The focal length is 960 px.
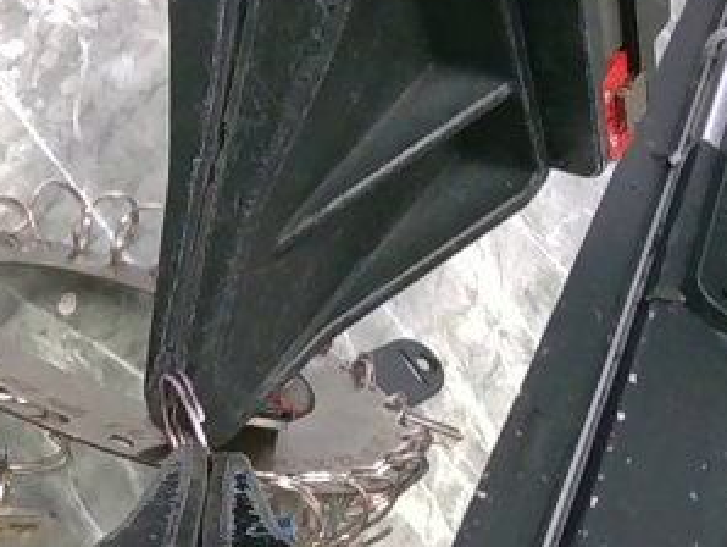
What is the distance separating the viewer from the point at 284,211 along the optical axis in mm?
151

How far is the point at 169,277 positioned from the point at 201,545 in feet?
0.205

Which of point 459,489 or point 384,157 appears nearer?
point 384,157

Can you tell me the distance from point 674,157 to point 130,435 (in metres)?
0.369

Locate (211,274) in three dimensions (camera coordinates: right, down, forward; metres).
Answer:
(-0.024, 0.000, 0.149)

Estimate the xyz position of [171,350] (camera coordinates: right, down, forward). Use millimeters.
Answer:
(-32, 13, 155)

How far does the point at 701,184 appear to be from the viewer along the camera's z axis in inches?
18.24

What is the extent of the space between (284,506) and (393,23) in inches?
3.47

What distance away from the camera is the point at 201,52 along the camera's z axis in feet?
0.484

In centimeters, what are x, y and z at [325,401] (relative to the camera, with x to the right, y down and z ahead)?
(-0.9, 2.9, 21.7)

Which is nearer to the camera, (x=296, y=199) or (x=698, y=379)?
(x=296, y=199)

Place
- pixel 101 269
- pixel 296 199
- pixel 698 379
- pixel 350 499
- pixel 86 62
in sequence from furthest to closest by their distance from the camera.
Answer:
pixel 698 379, pixel 86 62, pixel 101 269, pixel 350 499, pixel 296 199

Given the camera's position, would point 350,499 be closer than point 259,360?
No

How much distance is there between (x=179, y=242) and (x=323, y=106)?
3.1cm

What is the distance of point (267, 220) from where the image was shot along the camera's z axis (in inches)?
5.80

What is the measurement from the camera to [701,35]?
0.566 meters

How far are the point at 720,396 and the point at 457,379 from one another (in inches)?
4.79

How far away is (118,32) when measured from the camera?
0.338 meters

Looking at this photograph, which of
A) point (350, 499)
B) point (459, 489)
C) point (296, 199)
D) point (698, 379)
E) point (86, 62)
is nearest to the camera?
point (296, 199)

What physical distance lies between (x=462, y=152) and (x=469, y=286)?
17.8 centimetres

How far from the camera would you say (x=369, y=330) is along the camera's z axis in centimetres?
31.7

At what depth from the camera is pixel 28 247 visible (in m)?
0.260

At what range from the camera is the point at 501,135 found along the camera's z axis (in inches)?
6.81
